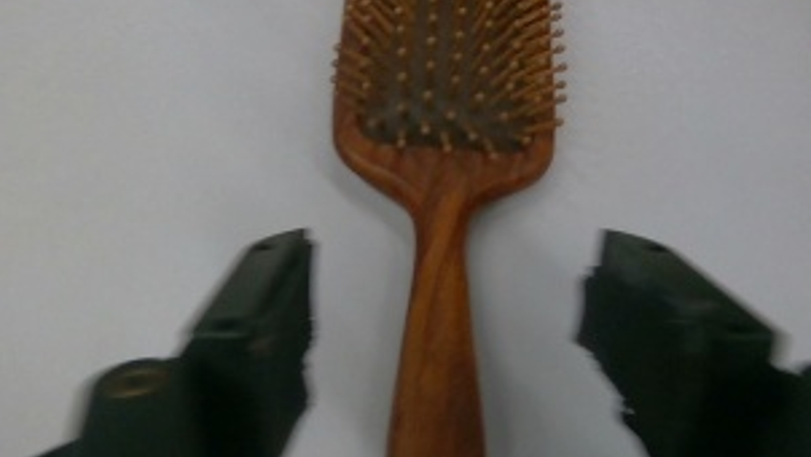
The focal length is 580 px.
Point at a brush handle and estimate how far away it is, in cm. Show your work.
Pixel: (436, 442)
Opposite edges: (401, 366), (476, 366)
Apparent span = 476 - 401 = 75 px
Physical span ≈ 2.4 cm
Depth = focal length · physical span / apparent span = 580 · 2.4 / 75 = 18.6 cm
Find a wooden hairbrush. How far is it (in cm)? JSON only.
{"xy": [447, 87], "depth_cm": 20.6}
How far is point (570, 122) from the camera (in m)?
0.232
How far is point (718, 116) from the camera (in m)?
0.239
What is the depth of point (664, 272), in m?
0.084
